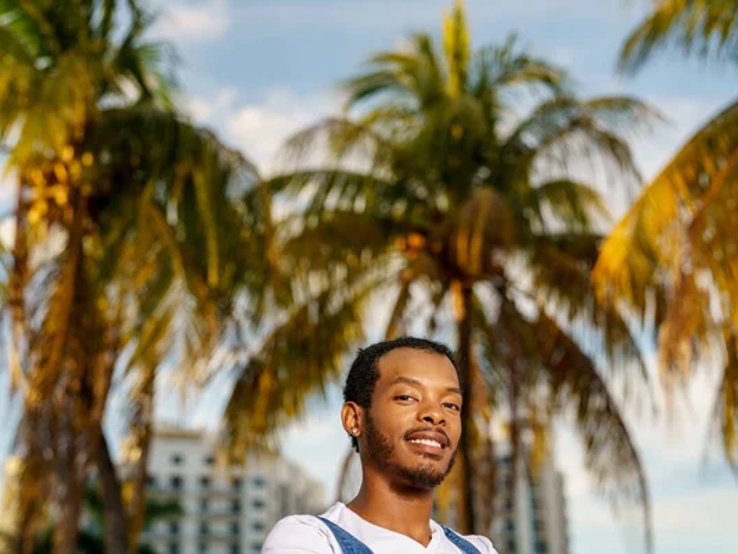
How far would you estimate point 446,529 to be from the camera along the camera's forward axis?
2441 millimetres

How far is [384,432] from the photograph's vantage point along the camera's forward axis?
2324 mm

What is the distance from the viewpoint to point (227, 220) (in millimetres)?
11293

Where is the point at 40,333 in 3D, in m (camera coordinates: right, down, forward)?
(-2.96, 0.51, 10.73)

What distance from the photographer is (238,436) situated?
1325 centimetres

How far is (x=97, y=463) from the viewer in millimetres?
11341

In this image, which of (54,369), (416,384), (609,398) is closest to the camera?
(416,384)

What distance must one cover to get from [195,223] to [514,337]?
345cm

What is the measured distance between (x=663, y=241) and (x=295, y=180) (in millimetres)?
5095

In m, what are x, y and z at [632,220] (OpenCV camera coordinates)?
(2.11, -0.45, 9.47)

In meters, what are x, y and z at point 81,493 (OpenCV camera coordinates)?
(-2.52, 1.89, 10.37)

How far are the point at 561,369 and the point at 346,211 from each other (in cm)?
291

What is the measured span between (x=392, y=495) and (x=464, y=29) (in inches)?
506

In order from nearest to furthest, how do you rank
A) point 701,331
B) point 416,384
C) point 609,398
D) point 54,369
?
point 416,384
point 701,331
point 54,369
point 609,398

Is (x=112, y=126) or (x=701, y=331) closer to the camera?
(x=701, y=331)

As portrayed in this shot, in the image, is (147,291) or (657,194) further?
(147,291)

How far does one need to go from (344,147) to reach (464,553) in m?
10.9

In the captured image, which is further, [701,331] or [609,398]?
[609,398]

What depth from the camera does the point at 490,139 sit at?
13.5m

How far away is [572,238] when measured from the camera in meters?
13.2

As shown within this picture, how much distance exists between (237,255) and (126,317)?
1249 mm

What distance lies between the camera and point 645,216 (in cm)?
935

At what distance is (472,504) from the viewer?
38.1 feet
